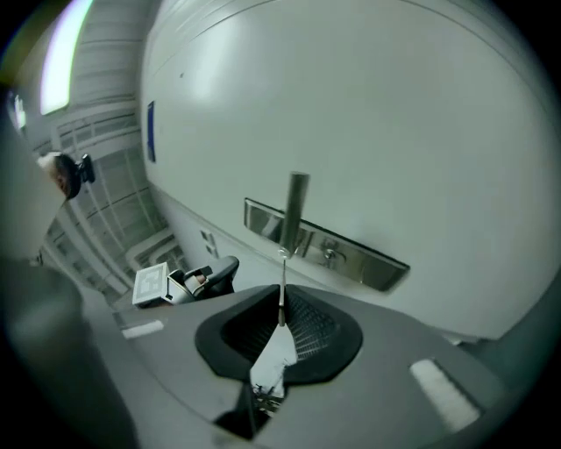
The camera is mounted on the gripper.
Which is the more distant of point (181, 245) and point (390, 235)?
point (181, 245)
So how far is point (181, 245) from point (344, 140), in mm? Just the number.
1426
Estimate how far from the lens point (383, 113) is. Answer in mm. Just the number.
109
Camera distance of point (344, 140), in mm? Just the number.
146
Camera-to-point (342, 131) range, in mm? Just the number.
143
How far away does point (193, 260) sit from the point where this was shot, in mm? Just the number.
1097
Please give distance of point (342, 131) from point (383, 113). Answer in mm. Just the number.
57
